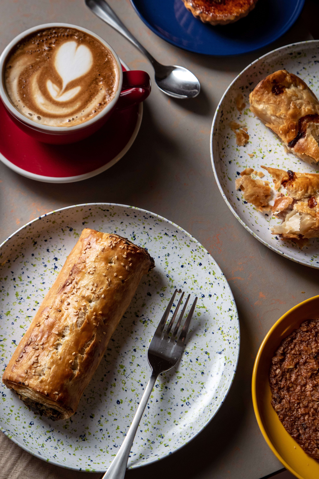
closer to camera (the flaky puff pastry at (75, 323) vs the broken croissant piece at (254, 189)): the flaky puff pastry
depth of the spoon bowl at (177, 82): 46 cm
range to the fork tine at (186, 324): 41 cm
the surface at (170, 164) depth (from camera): 46 cm
